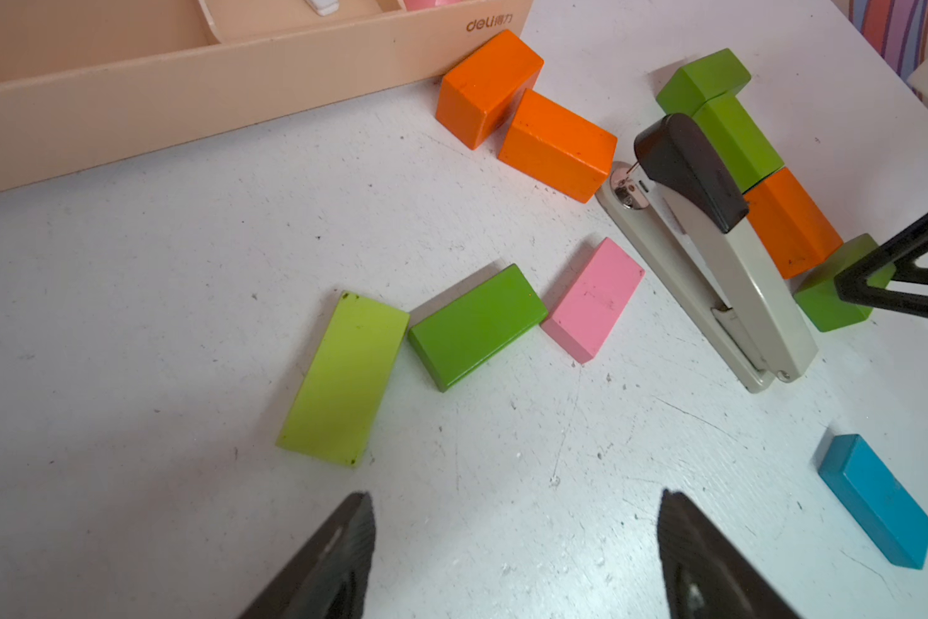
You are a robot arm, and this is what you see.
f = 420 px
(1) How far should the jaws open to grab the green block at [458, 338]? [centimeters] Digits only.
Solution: 2.8
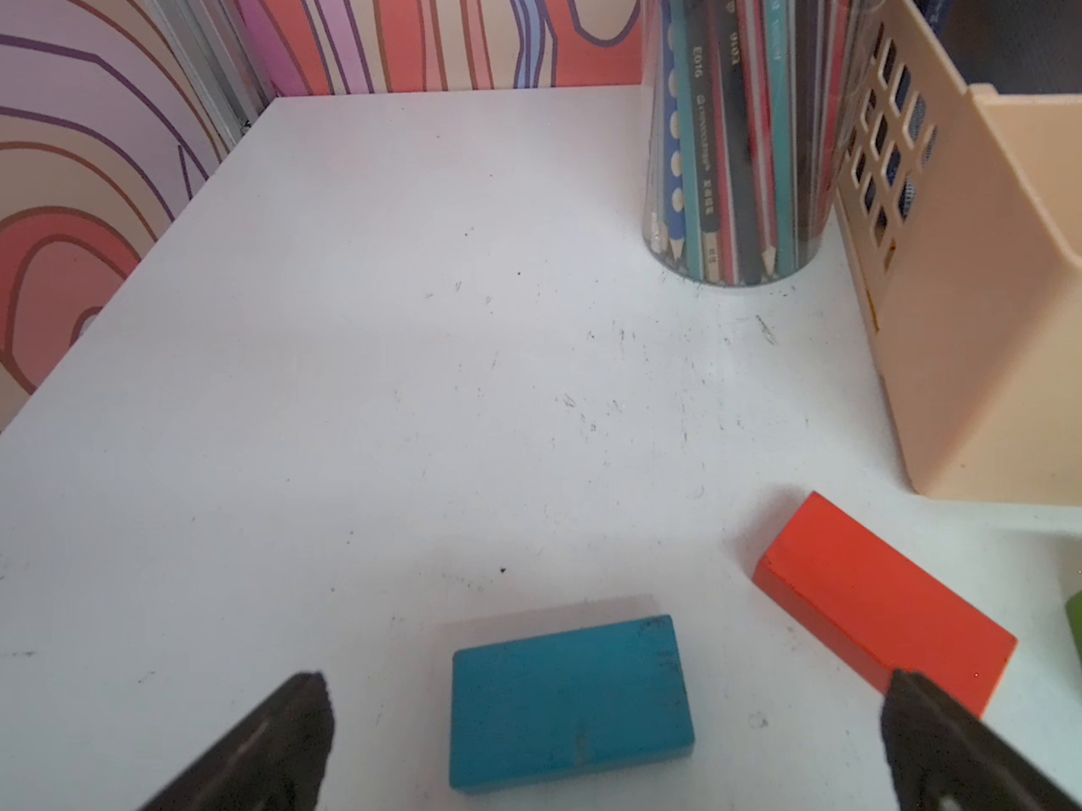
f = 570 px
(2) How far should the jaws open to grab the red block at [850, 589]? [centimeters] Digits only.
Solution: 3.1
